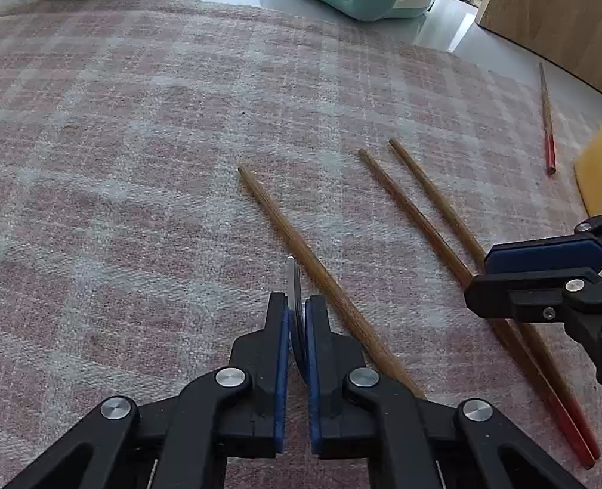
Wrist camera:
> Point to the pink plaid cloth, then give the depth in cm.
(55, 194), 13.8 cm
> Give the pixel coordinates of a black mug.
No black mug in view, so I can't say.
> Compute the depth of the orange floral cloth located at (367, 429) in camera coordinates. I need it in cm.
I don't see the orange floral cloth anywhere in the frame.
